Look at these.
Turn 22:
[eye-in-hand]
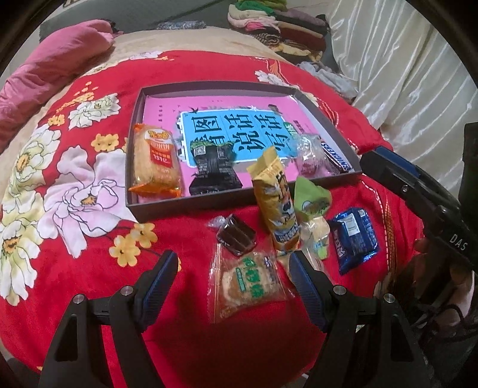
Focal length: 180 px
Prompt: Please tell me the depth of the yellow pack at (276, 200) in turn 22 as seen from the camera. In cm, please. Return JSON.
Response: {"estimate_cm": 13.7}

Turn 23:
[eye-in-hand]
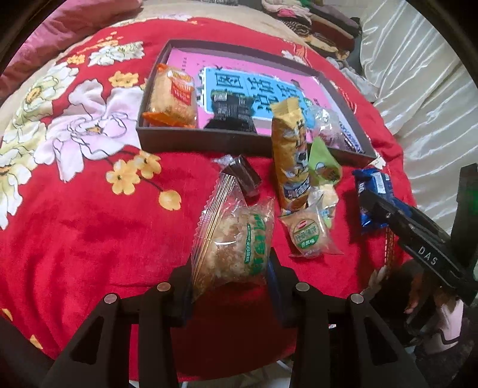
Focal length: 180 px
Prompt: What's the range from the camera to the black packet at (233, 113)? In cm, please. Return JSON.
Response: {"estimate_cm": 15.8}

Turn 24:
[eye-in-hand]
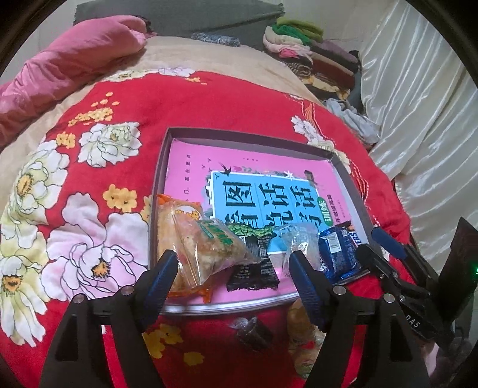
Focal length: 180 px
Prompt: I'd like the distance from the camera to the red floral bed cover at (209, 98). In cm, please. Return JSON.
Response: {"estimate_cm": 36.2}

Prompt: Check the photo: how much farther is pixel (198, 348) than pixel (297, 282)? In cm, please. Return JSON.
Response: {"estimate_cm": 3.3}

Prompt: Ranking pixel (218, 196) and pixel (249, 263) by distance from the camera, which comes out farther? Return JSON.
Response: {"estimate": "pixel (218, 196)"}

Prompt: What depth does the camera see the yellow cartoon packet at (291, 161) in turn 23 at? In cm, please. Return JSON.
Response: {"estimate_cm": 13.3}

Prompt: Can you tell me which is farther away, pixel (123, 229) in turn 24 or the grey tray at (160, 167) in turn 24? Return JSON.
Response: {"estimate": "grey tray at (160, 167) in turn 24"}

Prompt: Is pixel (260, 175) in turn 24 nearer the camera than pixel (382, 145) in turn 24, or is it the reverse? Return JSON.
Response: {"estimate": "pixel (260, 175) in turn 24"}

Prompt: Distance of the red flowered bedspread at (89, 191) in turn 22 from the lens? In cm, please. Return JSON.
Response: {"estimate_cm": 17.1}

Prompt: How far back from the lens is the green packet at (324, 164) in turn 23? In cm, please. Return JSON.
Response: {"estimate_cm": 15.9}

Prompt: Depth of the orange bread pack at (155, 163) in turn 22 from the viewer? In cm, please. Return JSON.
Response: {"estimate_cm": 15.8}

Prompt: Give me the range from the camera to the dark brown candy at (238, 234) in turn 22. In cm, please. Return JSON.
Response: {"estimate_cm": 15.6}

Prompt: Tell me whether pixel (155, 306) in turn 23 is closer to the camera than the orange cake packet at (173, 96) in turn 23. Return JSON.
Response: {"estimate": true}

